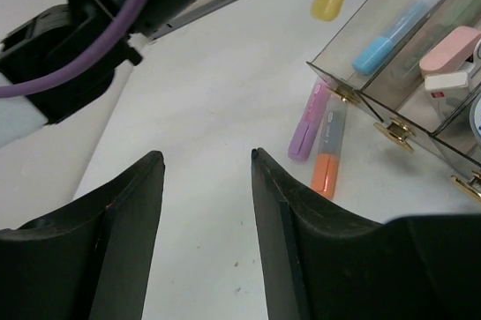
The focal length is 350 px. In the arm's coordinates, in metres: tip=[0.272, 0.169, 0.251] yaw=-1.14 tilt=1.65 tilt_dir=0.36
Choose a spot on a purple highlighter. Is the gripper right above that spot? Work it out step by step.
Purple highlighter: at (309, 125)
Where the gripper would land: (411, 290)
Gap right in the image: about -0.037 m
Gap up in the image: about 0.179 m
Image right, in the arm's axes = (cos(yaw), sin(yaw)) = (cos(-1.14), sin(-1.14)) = (0.418, -0.909)
Image up, in the arm's axes = (-sin(yaw), cos(yaw)) = (0.909, 0.418)
Move = gap right * image right + gap up * image up = -0.037 * (0.418, -0.909) + 0.179 * (0.909, 0.418) = (0.147, 0.108) m
New position = tip + move = (0.272, 0.169) + (0.147, 0.108) = (0.419, 0.277) m
Distance to move = sqrt(0.147^2 + 0.108^2) = 0.182 m
Lined up (within 0.02 m)? 0.182 >= 0.02, so no
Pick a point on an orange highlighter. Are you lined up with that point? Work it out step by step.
Orange highlighter: at (325, 176)
Where the gripper would land: (411, 290)
Gap right in the image: about -0.036 m
Gap up in the image: about 0.110 m
Image right, in the arm's axes = (cos(yaw), sin(yaw)) = (cos(-1.14), sin(-1.14)) = (0.418, -0.909)
Image up, in the arm's axes = (-sin(yaw), cos(yaw)) = (0.909, 0.418)
Move = gap right * image right + gap up * image up = -0.036 * (0.418, -0.909) + 0.110 * (0.909, 0.418) = (0.085, 0.079) m
New position = tip + move = (0.272, 0.169) + (0.085, 0.079) = (0.357, 0.248) m
Distance to move = sqrt(0.085^2 + 0.079^2) = 0.116 m
Lined up (within 0.02 m)? 0.116 >= 0.02, so no
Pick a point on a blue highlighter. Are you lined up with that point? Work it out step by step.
Blue highlighter: at (373, 55)
Where the gripper would land: (411, 290)
Gap right in the image: about 0.058 m (measured in the arm's xy plane; from this camera angle, the point appears left of the landing spot)
Gap up in the image: about 0.214 m
Image right, in the arm's axes = (cos(yaw), sin(yaw)) = (cos(-1.14), sin(-1.14)) = (0.418, -0.909)
Image up, in the arm's axes = (-sin(yaw), cos(yaw)) = (0.909, 0.418)
Move = gap right * image right + gap up * image up = 0.058 * (0.418, -0.909) + 0.214 * (0.909, 0.418) = (0.219, 0.037) m
New position = tip + move = (0.272, 0.169) + (0.219, 0.037) = (0.491, 0.206) m
Distance to move = sqrt(0.219^2 + 0.037^2) = 0.222 m
Lined up (within 0.02 m)? 0.222 >= 0.02, so no
